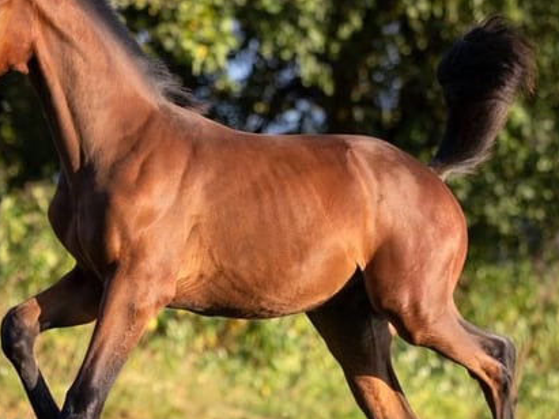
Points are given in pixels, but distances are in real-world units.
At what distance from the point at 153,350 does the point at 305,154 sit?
10746 millimetres

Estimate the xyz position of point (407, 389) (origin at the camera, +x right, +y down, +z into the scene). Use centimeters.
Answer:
(111, 156, 2211)

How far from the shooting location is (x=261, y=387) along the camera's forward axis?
21.7m

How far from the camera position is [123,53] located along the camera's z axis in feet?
35.5

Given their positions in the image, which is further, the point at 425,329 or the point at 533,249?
the point at 533,249

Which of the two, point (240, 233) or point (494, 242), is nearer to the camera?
point (240, 233)

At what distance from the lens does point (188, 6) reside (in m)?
20.1

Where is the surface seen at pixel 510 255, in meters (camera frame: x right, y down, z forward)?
(2.13, 0.42, 23.65)

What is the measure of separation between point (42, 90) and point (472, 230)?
13.2 m

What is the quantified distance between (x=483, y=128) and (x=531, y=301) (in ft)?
38.0

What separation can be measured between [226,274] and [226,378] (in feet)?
36.8

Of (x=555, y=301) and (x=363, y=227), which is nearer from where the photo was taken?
(x=363, y=227)

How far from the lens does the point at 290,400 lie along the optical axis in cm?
2116

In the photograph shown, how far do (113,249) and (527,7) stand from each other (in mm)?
12477

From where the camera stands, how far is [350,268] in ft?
36.3

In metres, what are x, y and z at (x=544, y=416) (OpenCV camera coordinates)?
(2.29, 1.79, 22.15)

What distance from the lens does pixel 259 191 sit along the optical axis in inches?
426

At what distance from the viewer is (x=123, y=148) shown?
10400 millimetres

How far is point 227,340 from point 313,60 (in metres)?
2.79

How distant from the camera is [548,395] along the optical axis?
890 inches

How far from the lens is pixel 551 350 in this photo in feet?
77.2
